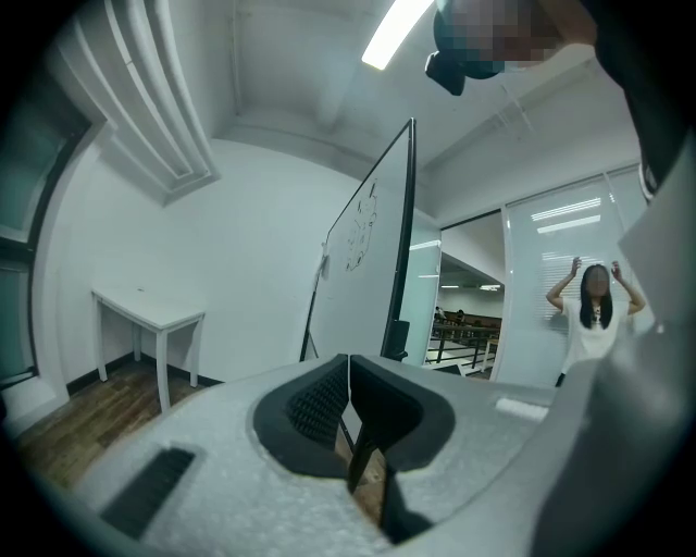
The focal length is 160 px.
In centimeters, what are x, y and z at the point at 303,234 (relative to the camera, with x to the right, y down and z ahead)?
(-42.5, -40.2, 152.8)

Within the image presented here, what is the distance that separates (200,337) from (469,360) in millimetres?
4707

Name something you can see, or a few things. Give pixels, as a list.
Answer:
- person (593, 317)
- whiteboard (370, 272)

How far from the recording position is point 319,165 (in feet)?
5.366

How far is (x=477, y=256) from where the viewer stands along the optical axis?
2.734 meters

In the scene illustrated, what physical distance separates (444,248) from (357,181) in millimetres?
1666

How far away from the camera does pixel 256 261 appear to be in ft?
4.487

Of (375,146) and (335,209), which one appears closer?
(335,209)

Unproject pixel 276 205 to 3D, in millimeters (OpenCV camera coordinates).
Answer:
(-693, -692, 1454)

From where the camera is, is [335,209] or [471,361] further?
[471,361]

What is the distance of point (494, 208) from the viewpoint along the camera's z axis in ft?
4.736

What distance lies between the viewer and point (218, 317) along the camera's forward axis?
48.08 inches

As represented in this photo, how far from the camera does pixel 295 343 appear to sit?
1.439m

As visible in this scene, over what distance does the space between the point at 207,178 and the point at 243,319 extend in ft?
4.810

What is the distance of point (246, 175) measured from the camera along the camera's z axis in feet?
4.467

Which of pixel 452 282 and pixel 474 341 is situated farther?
pixel 452 282

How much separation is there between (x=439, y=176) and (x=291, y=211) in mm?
2441

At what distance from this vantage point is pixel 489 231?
2.944 meters
